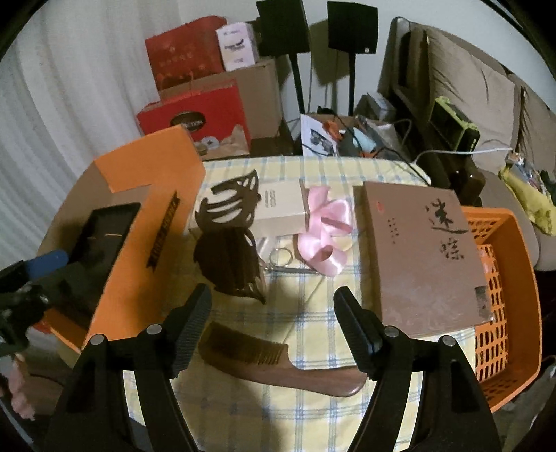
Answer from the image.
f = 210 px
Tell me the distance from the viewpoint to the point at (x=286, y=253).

227 mm

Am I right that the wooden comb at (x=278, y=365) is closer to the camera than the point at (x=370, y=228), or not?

yes

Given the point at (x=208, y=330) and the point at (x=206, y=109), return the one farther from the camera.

the point at (x=206, y=109)

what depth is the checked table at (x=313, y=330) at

177 mm

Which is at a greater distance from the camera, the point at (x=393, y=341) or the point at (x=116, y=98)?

the point at (x=116, y=98)

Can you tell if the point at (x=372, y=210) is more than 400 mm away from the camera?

no

